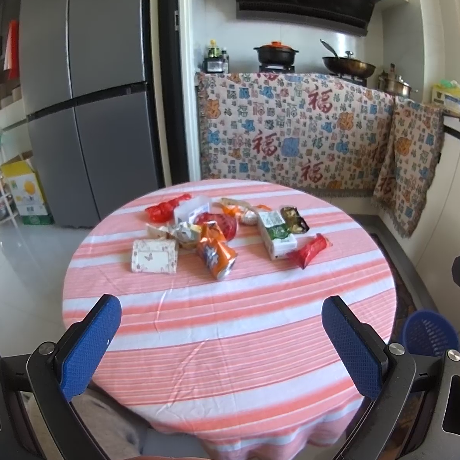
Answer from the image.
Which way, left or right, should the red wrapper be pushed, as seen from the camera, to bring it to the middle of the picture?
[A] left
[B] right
[A]
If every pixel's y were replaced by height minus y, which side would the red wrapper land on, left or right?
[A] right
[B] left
[A]
